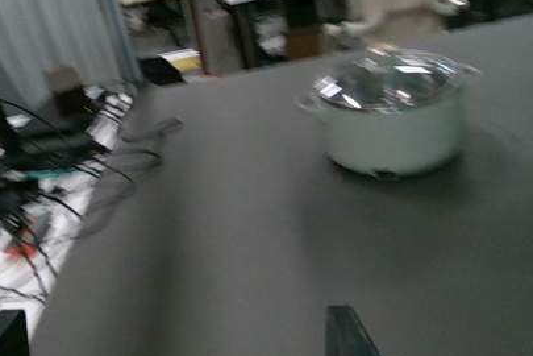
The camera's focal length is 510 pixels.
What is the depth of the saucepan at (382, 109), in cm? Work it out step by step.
True size ≈ 26.6 cm
Edge pixels: (308, 91), (464, 130)
Size in pixels = √((464 − 308)² + (130 − 91)²) = 161 px
Depth = focal length × true size ÷ size in pixels = 510 × 26.6 ÷ 161 = 84.3 cm
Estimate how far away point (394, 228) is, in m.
0.747
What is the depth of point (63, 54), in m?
2.652
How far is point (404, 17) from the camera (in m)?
2.091
